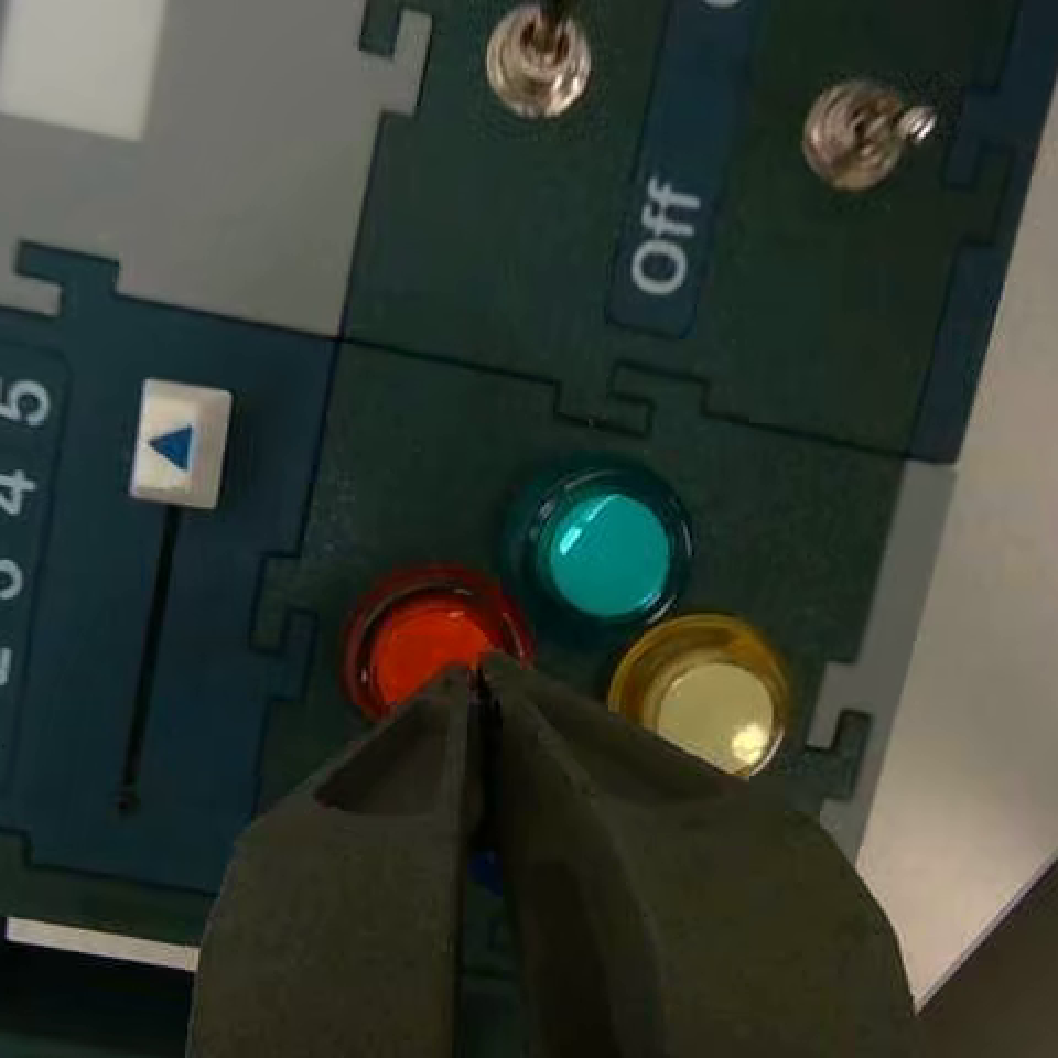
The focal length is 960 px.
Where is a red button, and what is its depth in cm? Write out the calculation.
Pixel: (419, 633)
Edges: (341, 662), (507, 597)
Apparent size = √((507 − 341)² + (662 − 597)²) = 178 px
Physical size ≈ 3.0 cm
Distance from the camera = focal length × physical size / apparent size = 960 × 3.0 / 178 = 16.2 cm
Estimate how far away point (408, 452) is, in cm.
15.9
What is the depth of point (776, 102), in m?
0.15
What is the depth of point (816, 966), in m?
0.06
